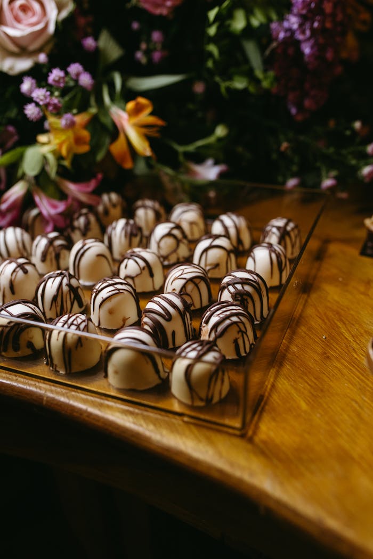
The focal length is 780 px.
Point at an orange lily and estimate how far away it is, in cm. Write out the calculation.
Location: (134, 130)
Opposite edges: (123, 167), (143, 97)
Size in the image = √((143 − 123)² + (167 − 97)²) = 73 px
Physical size ≈ 5.6 cm
Distance = focal length × physical size / size in the image = 780 × 5.6 / 73 = 59.8 cm
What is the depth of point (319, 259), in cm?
61.6
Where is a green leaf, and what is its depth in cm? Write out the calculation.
Location: (154, 81)
Opposite edges: (126, 85), (187, 76)
Size in the image = √((187 − 126)² + (85 − 76)²) = 62 px
Physical size ≈ 5.1 cm
Distance = focal length × physical size / size in the image = 780 × 5.1 / 62 = 64.2 cm
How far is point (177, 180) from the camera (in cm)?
68.3
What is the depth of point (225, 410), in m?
0.449
